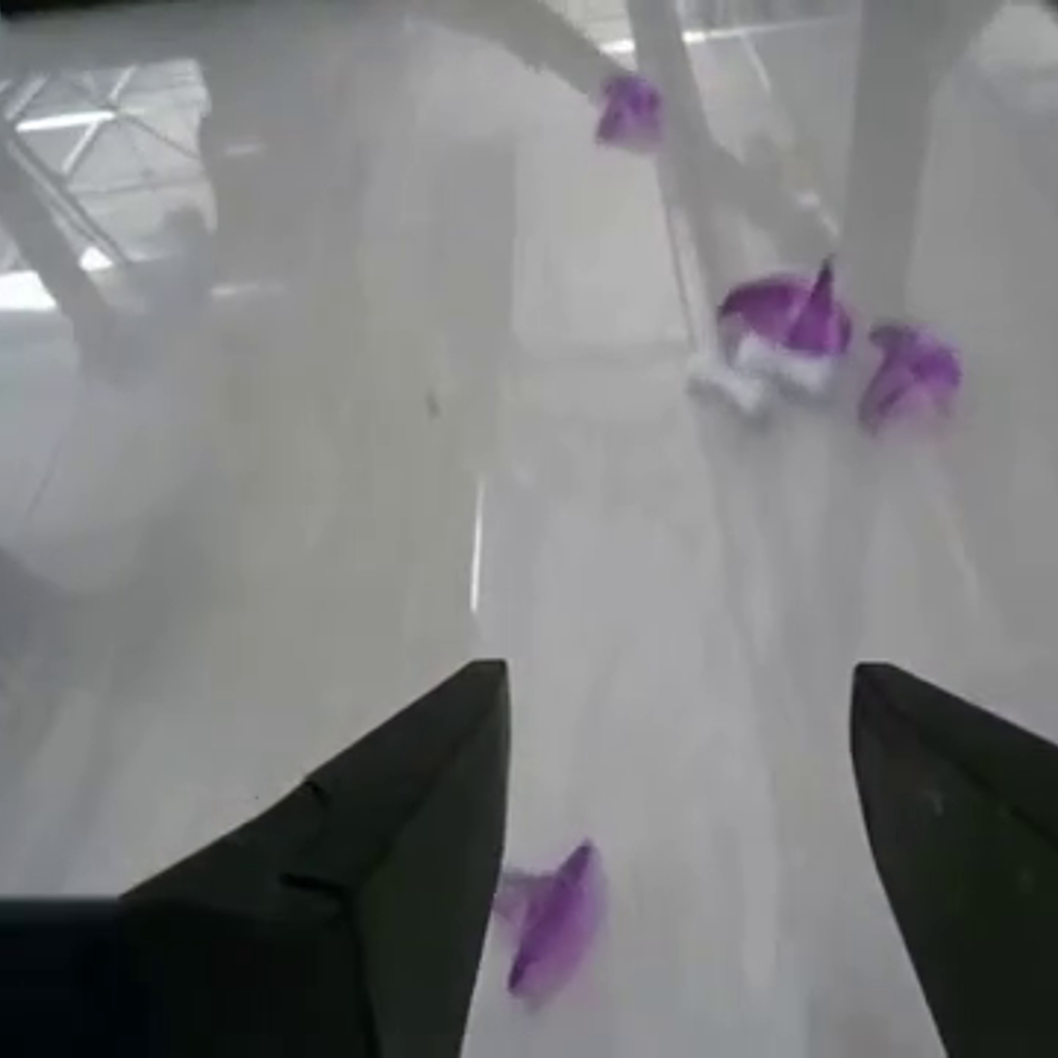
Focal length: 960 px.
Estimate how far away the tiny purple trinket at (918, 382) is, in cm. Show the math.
Actual span ≈ 1.8 cm
Edge pixels: (876, 376), (955, 388)
Span in pixels = √((955 - 876)² + (388 - 376)²) = 80 px
Depth = focal length · actual span / span in pixels = 960 · 1.8 / 80 = 21.6 cm
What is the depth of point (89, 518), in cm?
21.8
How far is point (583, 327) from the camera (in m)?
0.247
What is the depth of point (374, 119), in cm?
34.6
